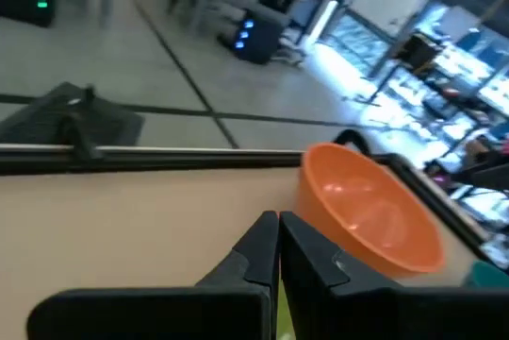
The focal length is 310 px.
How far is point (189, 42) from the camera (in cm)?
201.2
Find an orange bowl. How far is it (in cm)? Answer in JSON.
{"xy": [356, 204], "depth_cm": 45.3}
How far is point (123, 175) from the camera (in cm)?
35.4
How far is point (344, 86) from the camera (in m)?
2.426
